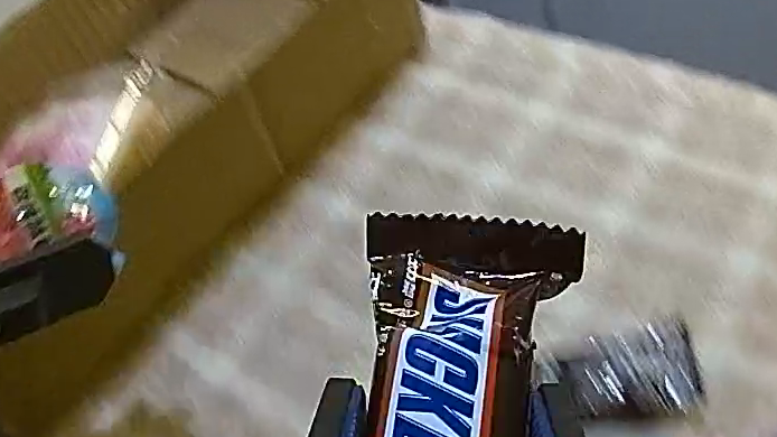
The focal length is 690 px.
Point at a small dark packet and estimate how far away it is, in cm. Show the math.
Position in the image: (642, 378)
Opposite edges: (610, 333), (631, 421)
Size in pixels = √((631 − 610)² + (421 − 333)²) = 90 px
True size ≈ 2.7 cm
Depth = focal length × true size ÷ size in pixels = 690 × 2.7 ÷ 90 = 20.7 cm
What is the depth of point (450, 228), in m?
0.129
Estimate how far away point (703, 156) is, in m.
0.253
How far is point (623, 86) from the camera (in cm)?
28.3
